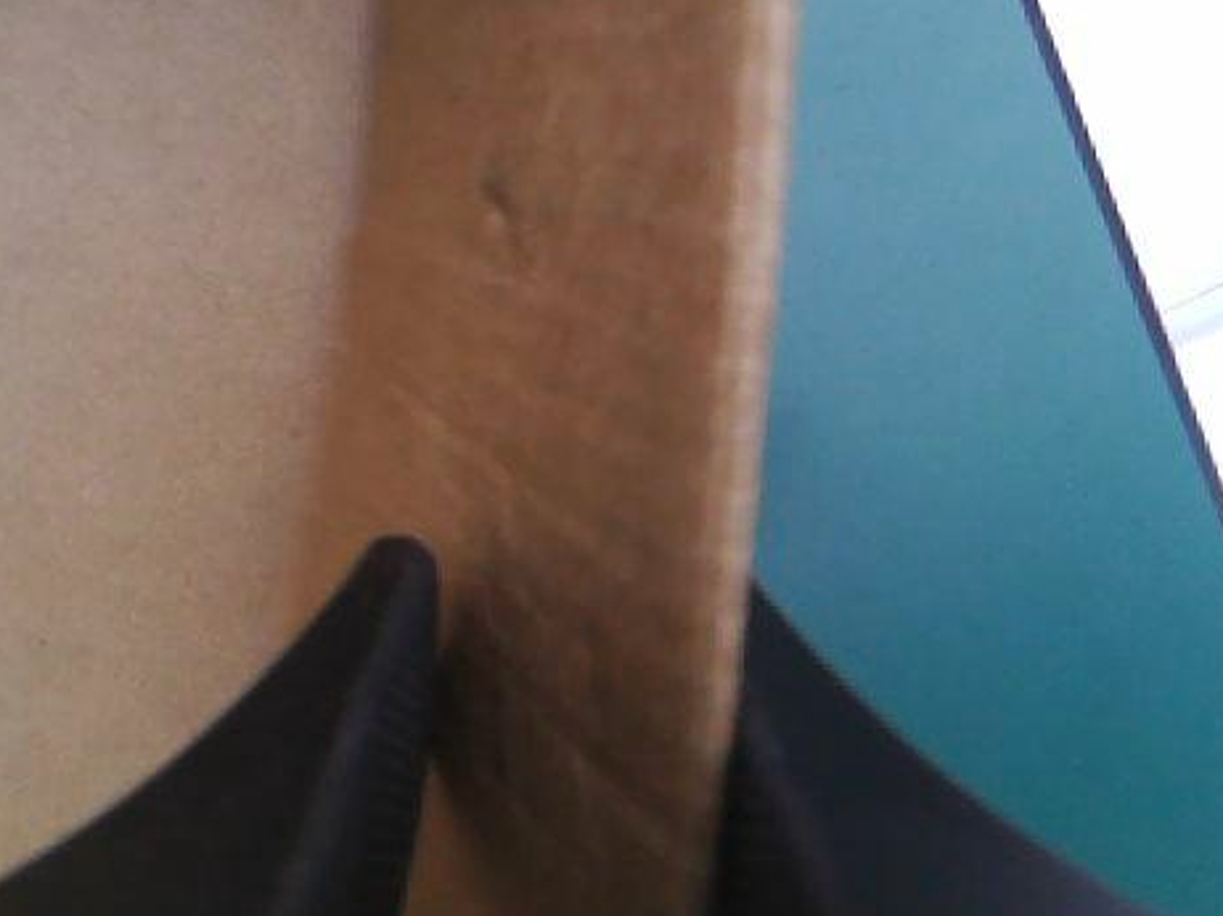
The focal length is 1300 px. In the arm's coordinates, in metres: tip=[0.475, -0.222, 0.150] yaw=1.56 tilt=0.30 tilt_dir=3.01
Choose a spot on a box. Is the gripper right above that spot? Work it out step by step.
Box: at (234, 173)
Going straight down, the gripper lands at: (523, 478)
Offset right in the picture ≈ -0.041 m
Offset up in the picture ≈ 0.044 m
Picture right, in the arm's axes = (cos(yaw), sin(yaw)) = (cos(1.56), sin(1.56)) = (0.011, 1.000)
Picture up, in the arm's axes = (-sin(yaw), cos(yaw)) = (-1.000, 0.011)
Move = offset right × picture right + offset up × picture up = -0.041 × (0.011, 1.000) + 0.044 × (-1.000, 0.011) = (-0.044, -0.041) m
New position = tip + move = (0.475, -0.222) + (-0.044, -0.041) = (0.431, -0.263) m
Length of the move = √((-0.044)² + (-0.041)²) = 0.060 m
Lined up (within 0.02 m)? 0.060 ≥ 0.02, so no
